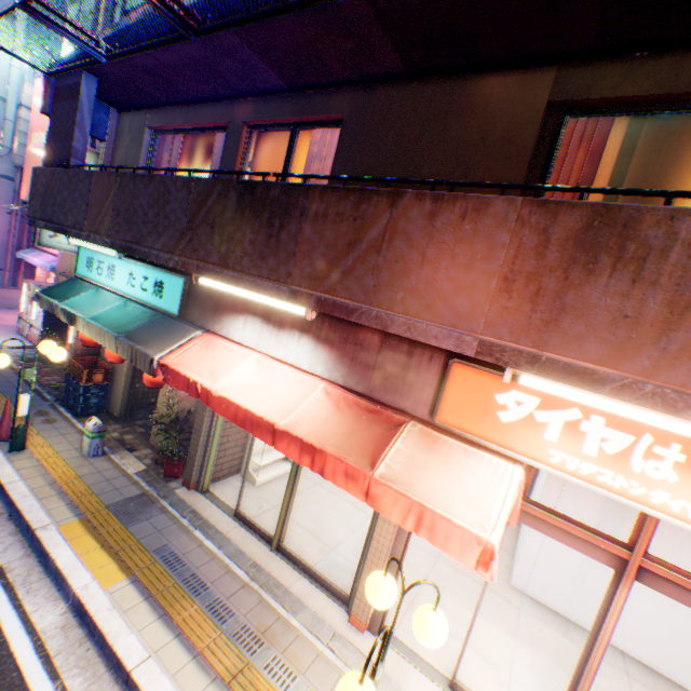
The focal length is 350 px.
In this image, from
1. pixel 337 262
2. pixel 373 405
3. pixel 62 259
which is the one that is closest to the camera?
pixel 337 262

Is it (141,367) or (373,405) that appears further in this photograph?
(141,367)

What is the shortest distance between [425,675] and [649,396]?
459cm

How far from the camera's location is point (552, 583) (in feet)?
20.0

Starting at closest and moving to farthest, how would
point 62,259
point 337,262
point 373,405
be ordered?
point 337,262 < point 373,405 < point 62,259

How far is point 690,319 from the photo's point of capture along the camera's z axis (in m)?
2.06

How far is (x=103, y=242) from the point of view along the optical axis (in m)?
5.84

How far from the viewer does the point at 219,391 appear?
4699 mm

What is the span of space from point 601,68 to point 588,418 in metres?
3.41

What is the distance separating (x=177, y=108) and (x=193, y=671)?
9178 millimetres

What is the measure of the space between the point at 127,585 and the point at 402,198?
582 centimetres

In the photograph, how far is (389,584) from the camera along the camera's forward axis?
9.66ft

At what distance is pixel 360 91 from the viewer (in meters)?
4.82

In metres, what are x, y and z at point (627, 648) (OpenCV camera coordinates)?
(4.54, 4.87, 5.55)

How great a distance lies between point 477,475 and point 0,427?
8.80 meters

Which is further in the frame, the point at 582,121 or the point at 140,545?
the point at 140,545

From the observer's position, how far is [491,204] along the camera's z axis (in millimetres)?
2648

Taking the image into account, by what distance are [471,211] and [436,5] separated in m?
2.28

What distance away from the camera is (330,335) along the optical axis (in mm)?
4699

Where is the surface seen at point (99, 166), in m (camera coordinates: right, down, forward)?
(-4.26, -3.10, 5.99)

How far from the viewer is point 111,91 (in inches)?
282

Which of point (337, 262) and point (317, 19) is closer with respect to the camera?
point (337, 262)

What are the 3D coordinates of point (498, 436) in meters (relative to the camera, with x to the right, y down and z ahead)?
(1.56, 0.93, 3.52)
